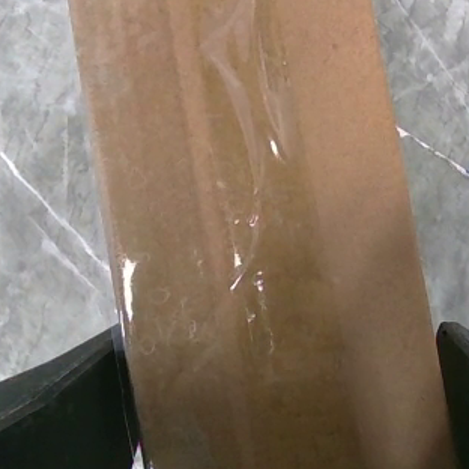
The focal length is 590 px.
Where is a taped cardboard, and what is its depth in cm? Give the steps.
Position in the image: (271, 298)
Opposite edges: (112, 273), (410, 222)
Size in pixels = sqrt((410 - 112)^2 + (273 - 222)^2) = 302 px
Real size ≈ 6.0 cm
Depth = focal length * real size / size in pixels = 590 * 6.0 / 302 = 11.7 cm
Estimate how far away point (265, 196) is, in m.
0.116
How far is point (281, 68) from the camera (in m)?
0.118
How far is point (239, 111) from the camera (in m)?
0.117
